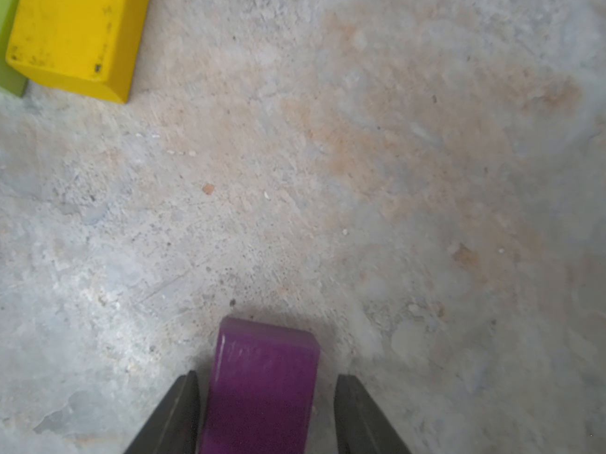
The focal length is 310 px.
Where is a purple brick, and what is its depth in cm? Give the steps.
Location: (267, 358)
Edge pixels: (208, 394), (310, 411)
Size in pixels = √((310 - 208)² + (411 - 394)²) = 103 px
True size ≈ 2.7 cm
Distance = focal length × true size / size in pixels = 310 × 2.7 / 103 = 8.1 cm
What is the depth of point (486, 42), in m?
0.11
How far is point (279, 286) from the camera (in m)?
0.10
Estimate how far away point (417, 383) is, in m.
0.10
